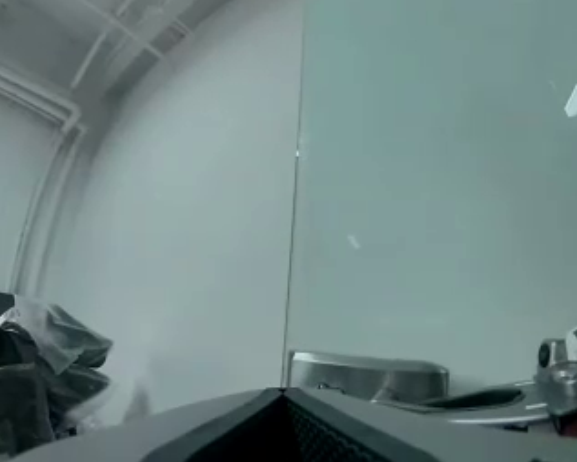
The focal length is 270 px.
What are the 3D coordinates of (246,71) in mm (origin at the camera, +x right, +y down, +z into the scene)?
(-210, -828, 1332)

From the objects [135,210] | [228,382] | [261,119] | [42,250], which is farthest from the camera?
[42,250]

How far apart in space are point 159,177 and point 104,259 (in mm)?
694

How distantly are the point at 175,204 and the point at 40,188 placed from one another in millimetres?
2215

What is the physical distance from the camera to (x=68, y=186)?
249.6 centimetres

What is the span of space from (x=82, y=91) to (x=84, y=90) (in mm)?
36

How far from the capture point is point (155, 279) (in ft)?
3.948

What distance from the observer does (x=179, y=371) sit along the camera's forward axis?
0.946m

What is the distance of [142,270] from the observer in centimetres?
129.0

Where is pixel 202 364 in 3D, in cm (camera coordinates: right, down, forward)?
(-30.5, 47.3, 88.5)

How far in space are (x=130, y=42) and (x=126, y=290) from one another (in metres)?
2.478

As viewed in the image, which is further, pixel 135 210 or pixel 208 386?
pixel 135 210

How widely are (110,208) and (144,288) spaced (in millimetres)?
977

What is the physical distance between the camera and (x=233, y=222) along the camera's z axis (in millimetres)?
1007

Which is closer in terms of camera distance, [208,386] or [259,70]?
[208,386]

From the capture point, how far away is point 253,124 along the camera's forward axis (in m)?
1.134

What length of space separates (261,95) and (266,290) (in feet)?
2.848

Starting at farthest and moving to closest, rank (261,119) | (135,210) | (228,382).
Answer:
(135,210) > (261,119) > (228,382)

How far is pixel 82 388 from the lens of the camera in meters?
0.924

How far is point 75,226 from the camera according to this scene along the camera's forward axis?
2292 mm

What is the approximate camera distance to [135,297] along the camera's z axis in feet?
4.135

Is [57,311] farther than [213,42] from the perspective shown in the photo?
No

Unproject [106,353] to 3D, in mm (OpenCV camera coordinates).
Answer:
(-790, 520, 988)
